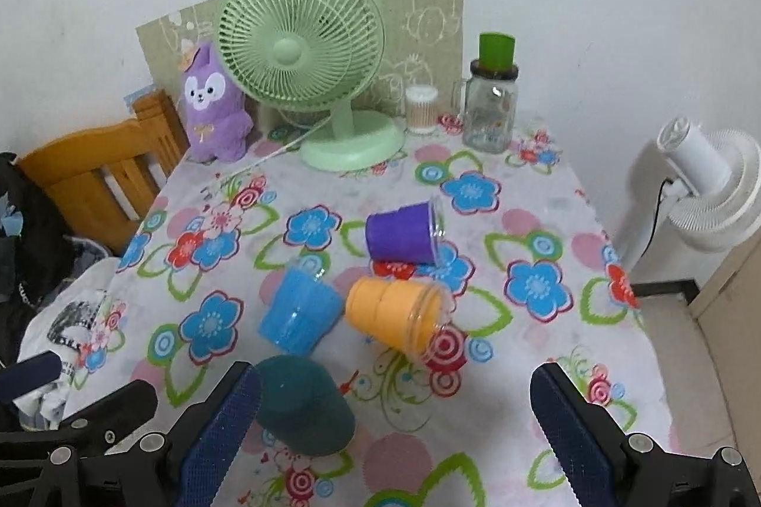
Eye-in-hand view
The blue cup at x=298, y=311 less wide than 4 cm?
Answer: No.
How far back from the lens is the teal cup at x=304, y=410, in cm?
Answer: ~21 cm.
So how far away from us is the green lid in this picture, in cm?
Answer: ~43 cm.
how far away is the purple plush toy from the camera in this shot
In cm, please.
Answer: ~53 cm.
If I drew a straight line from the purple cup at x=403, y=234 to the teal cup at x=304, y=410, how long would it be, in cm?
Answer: ~22 cm.
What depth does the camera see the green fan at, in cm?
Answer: ~36 cm.
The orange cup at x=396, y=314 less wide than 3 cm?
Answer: No.
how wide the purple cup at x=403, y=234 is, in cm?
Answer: ~8 cm.
